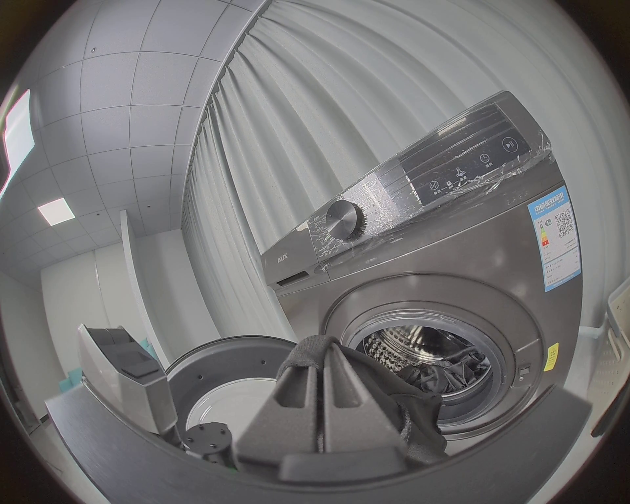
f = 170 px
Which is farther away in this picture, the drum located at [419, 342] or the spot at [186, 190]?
spot at [186, 190]

